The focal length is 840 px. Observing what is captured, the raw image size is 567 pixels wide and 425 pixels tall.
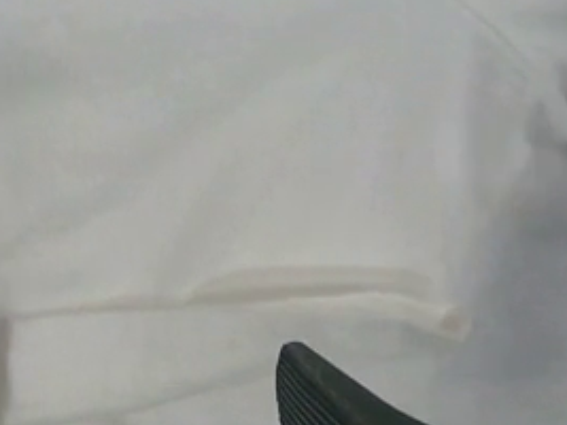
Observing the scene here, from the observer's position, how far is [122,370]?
265mm

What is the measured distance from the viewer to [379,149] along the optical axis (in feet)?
1.01

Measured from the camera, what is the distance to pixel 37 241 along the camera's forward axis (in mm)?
232

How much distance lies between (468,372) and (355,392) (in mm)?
277

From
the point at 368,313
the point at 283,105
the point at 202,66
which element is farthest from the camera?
the point at 368,313

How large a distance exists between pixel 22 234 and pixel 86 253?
0.074 ft

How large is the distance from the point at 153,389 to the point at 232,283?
4.5 cm

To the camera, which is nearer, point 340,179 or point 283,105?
point 283,105

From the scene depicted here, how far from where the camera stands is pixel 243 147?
0.885 feet

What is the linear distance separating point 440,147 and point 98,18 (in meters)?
0.15

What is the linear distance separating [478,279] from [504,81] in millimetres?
83

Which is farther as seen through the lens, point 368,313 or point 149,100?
point 368,313

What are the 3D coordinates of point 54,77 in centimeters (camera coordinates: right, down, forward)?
(-6.1, -3.6, 21.9)

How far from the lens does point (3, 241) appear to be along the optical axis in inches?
8.88

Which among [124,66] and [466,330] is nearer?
[124,66]

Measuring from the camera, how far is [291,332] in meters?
0.31

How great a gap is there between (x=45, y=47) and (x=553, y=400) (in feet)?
1.06

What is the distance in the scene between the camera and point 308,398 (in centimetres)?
12.5

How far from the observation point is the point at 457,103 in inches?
12.75

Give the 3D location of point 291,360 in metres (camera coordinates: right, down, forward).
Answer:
(0.001, 0.025, 0.140)

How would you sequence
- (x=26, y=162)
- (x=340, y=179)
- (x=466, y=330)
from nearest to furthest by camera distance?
(x=26, y=162) < (x=340, y=179) < (x=466, y=330)

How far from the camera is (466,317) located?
14.59 inches

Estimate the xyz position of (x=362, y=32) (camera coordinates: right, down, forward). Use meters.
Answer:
(0.024, -0.059, 0.287)
